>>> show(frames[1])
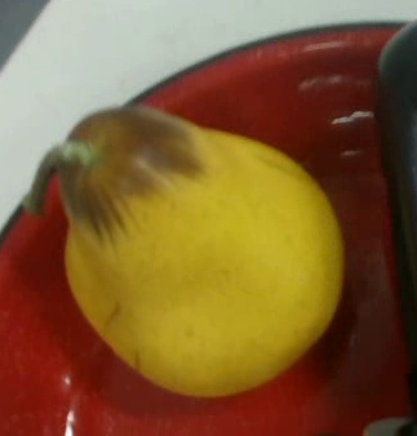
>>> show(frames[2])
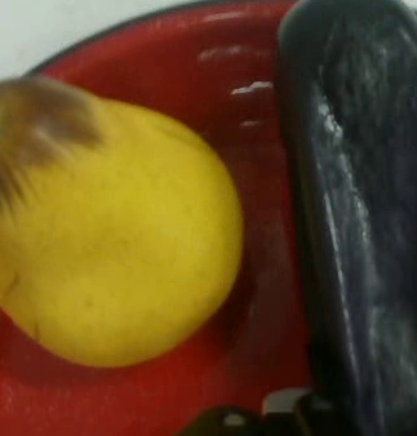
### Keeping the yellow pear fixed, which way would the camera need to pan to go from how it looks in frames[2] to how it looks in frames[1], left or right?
left

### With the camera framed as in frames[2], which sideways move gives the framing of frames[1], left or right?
left

